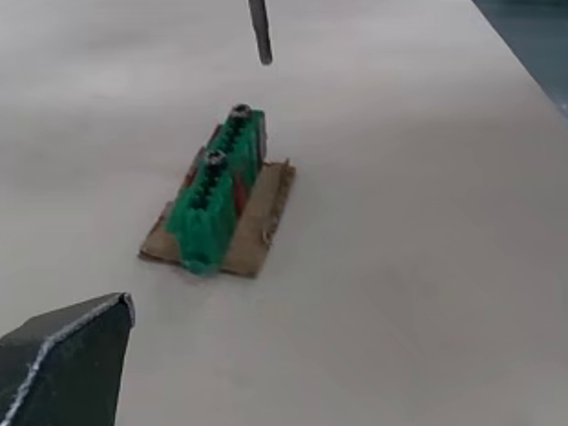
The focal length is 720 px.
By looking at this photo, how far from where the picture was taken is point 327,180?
0.186 m

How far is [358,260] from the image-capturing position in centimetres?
16.3

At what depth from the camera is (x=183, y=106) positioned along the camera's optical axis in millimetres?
214

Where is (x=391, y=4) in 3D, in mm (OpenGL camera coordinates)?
(40, 76, -269)

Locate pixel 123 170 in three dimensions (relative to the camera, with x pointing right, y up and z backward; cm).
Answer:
(-4.2, 1.1, -19.0)

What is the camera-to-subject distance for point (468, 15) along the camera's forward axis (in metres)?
0.261

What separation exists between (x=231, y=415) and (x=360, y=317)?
3.5 centimetres

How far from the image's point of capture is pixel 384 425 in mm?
127

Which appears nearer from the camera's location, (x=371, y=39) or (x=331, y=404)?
(x=331, y=404)

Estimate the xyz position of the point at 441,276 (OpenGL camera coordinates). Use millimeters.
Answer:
(35, -14, -157)

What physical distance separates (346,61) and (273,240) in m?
0.090

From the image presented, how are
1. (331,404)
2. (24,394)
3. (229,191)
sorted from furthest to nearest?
(229,191) > (331,404) > (24,394)

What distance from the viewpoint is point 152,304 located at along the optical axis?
0.502 feet

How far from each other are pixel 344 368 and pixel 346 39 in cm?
14.1

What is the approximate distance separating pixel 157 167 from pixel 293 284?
56mm

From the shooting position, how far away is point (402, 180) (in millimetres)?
186

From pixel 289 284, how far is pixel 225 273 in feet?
0.048

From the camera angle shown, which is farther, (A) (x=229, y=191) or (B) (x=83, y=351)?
(A) (x=229, y=191)

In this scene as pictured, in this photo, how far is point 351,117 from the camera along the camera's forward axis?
0.209m

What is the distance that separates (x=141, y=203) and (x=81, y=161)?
0.025m

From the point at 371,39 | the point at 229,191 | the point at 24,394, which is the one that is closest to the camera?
the point at 24,394

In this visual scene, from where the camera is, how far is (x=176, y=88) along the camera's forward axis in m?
0.222

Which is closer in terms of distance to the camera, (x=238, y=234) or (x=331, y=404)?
(x=331, y=404)
